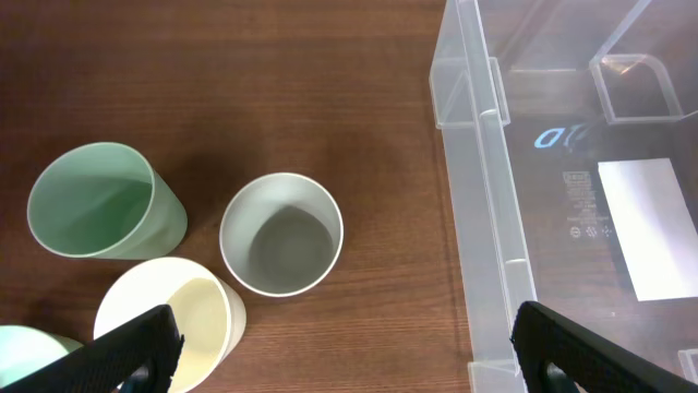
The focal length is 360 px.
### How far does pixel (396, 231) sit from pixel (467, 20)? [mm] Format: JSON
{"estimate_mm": 170}

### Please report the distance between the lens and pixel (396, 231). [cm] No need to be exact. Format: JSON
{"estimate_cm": 31}

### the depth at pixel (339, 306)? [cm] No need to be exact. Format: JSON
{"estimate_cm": 29}

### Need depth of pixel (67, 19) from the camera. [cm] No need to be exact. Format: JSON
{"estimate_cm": 38}

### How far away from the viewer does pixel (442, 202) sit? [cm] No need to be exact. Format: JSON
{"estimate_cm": 32}

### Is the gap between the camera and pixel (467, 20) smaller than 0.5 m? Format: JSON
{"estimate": true}

